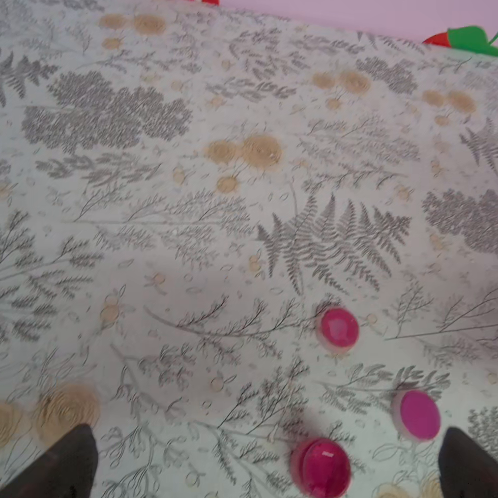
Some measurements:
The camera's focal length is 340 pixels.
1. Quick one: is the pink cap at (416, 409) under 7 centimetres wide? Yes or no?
yes
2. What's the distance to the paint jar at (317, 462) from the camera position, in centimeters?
20 centimetres
